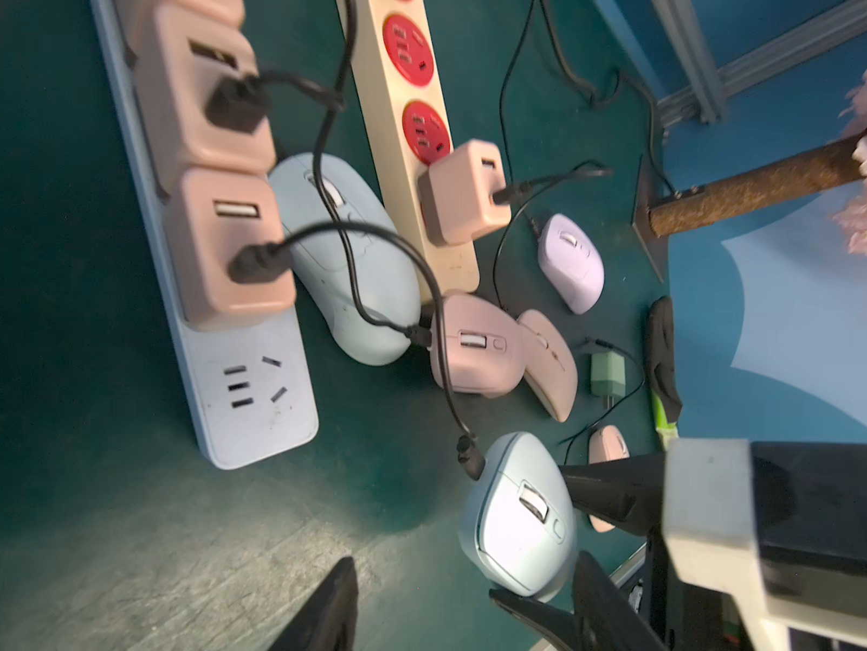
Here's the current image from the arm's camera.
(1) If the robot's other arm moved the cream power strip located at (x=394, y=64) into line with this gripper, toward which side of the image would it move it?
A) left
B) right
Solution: B
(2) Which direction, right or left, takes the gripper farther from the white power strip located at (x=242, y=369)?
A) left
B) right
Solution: B
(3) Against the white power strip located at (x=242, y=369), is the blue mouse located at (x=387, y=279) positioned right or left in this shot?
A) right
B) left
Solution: A
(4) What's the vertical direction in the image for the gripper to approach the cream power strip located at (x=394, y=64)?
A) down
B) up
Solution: B
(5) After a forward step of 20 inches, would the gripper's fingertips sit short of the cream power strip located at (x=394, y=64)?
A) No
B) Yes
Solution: A
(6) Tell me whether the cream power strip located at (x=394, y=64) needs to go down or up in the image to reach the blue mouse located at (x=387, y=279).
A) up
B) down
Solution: B
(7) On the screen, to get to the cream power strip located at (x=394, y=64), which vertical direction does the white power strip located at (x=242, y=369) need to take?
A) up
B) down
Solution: A
